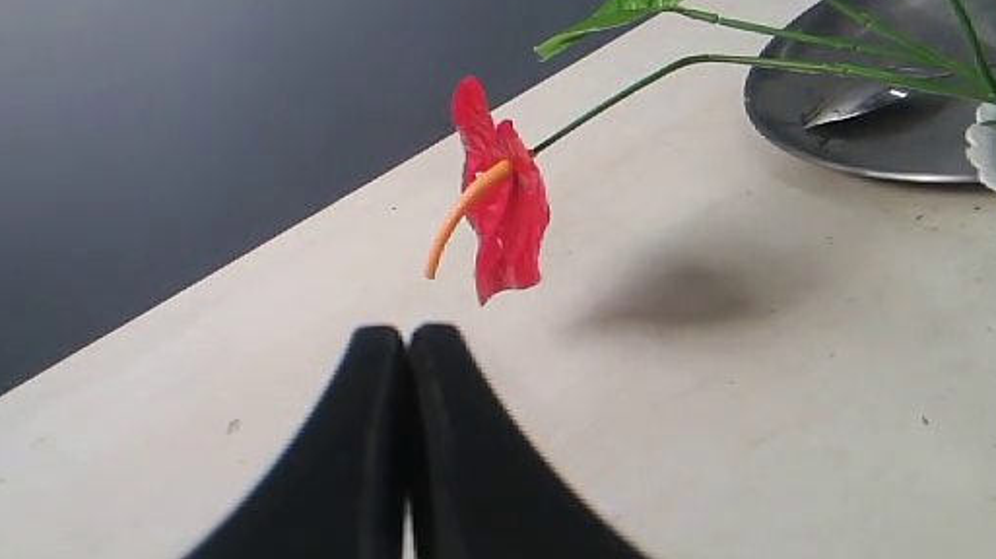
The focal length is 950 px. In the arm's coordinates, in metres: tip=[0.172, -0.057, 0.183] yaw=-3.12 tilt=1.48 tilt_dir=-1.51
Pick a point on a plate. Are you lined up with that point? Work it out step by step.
Plate: pixel (909, 142)
Spot straight below the gripper: below the image
Gap right in the image ≈ 0.182 m
Gap up in the image ≈ 0.335 m
Image right, in the arm's axes = (cos(yaw), sin(yaw)) = (cos(-3.12), sin(-3.12)) = (-1.000, -0.022)
Image up, in the arm's axes = (-sin(yaw), cos(yaw)) = (0.022, -1.000)
Move = gap right × image right + gap up × image up = 0.182 × (-1.000, -0.022) + 0.335 × (0.022, -1.000) = (-0.175, -0.339) m
Target = tip + move = (0.172, -0.057) + (-0.175, -0.339) = (-0.003, -0.396) m
Length of the move = √((-0.175)² + (-0.339)²) = 0.382 m
Lined up (within 0.02 m)? 0.382 ≥ 0.02, so no
